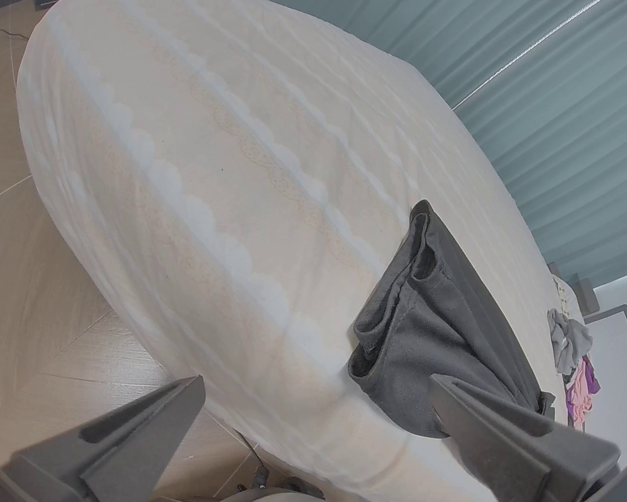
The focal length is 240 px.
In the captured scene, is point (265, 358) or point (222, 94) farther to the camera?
point (222, 94)

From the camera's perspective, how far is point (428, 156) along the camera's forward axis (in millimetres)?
355

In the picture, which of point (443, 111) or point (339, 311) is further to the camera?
point (443, 111)

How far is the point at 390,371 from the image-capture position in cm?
13.3

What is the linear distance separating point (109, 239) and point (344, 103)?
0.271 m

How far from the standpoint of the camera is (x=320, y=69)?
0.274 metres

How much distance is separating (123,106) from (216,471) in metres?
0.586

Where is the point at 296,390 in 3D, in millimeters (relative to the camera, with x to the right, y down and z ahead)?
(-10, 82, 130)

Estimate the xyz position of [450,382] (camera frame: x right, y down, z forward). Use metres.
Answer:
(0.052, 0.049, 0.077)

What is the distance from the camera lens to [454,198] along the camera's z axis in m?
0.345

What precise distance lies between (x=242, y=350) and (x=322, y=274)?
0.065 m

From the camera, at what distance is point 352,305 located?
149 millimetres

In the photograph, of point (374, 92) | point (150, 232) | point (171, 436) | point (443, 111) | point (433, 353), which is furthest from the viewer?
point (443, 111)

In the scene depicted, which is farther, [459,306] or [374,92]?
[374,92]

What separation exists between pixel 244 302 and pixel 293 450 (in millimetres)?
147

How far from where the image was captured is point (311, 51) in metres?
0.295

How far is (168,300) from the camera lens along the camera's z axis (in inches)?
5.53

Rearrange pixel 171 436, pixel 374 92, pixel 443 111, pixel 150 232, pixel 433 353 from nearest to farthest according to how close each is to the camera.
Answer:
pixel 171 436 < pixel 150 232 < pixel 433 353 < pixel 374 92 < pixel 443 111

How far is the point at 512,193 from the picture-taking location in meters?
1.323

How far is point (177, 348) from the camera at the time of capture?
0.565 feet

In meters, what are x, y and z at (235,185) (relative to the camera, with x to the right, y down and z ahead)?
(-0.046, -0.039, 0.138)

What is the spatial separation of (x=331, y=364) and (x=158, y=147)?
0.161 meters

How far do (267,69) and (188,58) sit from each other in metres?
0.078
